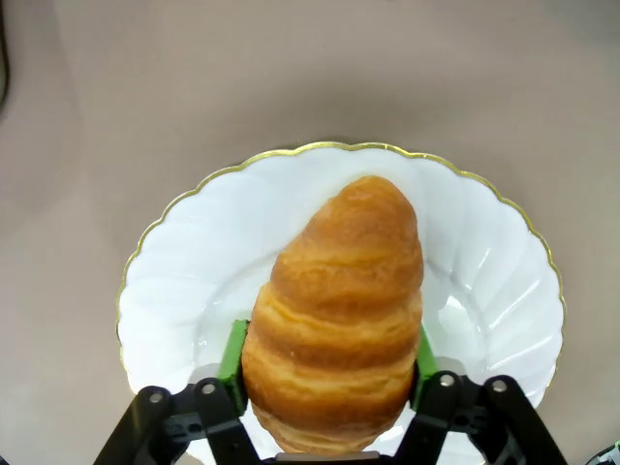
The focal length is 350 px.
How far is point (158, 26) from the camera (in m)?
0.116
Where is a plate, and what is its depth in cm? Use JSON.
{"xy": [199, 266], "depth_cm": 13.7}
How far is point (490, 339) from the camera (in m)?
0.139
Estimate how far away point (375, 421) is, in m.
0.104
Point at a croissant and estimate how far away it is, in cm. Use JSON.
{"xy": [330, 349], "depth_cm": 10.4}
